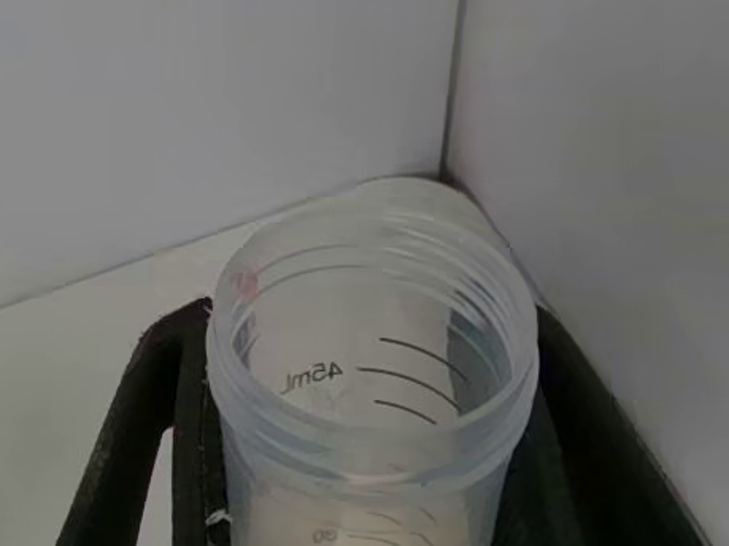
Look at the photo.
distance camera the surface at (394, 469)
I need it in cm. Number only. 12.6
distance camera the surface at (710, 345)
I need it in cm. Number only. 23.9
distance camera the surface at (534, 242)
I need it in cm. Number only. 30.6
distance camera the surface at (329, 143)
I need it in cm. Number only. 31.6
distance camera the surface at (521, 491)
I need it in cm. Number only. 13.2
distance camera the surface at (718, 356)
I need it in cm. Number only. 23.8
